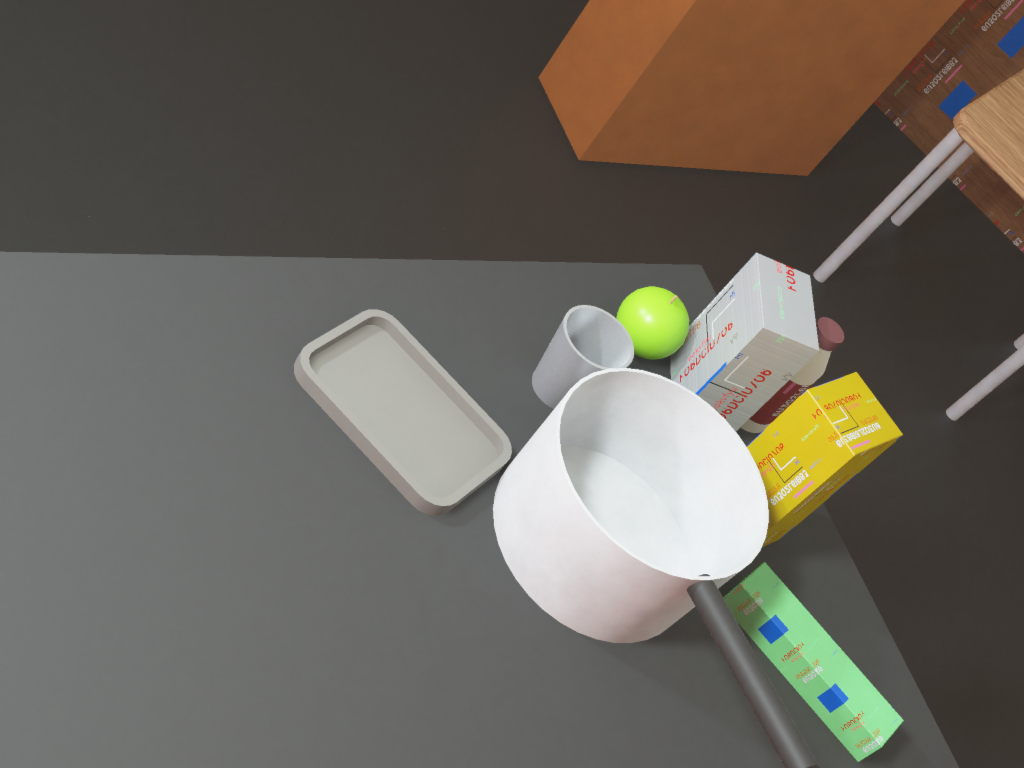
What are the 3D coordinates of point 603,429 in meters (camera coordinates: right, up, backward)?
(0.081, -0.040, -1.304)

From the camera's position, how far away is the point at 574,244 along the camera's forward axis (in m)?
2.695

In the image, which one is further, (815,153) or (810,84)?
(815,153)

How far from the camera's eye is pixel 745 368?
1344 millimetres

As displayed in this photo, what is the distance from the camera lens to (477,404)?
1277 mm

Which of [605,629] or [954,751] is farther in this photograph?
[954,751]

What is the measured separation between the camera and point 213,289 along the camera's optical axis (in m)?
1.232

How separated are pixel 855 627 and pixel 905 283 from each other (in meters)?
1.910

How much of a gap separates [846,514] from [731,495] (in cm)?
141.3

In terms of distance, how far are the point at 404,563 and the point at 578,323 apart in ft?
0.973

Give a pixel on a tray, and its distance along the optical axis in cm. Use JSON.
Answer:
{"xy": [403, 410], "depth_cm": 125.0}

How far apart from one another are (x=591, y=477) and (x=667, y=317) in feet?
0.609

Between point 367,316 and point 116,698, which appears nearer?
point 116,698

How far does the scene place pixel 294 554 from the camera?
111.8 cm

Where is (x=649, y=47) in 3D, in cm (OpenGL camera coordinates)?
(24.8, 60.6, -266.5)

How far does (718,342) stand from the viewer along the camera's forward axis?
1.373m

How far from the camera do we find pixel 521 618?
46.61 inches

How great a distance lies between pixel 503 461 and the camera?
1.252 m
